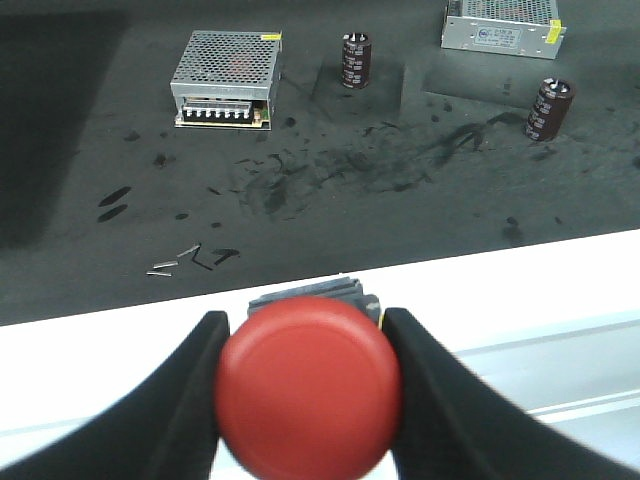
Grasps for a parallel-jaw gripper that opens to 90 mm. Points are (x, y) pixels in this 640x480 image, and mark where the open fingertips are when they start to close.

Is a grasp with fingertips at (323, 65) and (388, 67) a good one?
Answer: Yes

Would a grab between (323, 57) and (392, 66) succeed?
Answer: Yes

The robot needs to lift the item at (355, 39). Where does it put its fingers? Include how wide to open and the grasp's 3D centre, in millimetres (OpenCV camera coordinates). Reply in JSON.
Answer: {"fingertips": [[336, 61], [376, 67]], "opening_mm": 44, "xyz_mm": [51, -166, 530]}

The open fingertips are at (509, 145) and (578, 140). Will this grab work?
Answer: No

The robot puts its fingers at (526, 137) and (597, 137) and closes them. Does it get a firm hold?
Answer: No

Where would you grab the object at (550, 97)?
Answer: [[519, 107], [576, 123]]

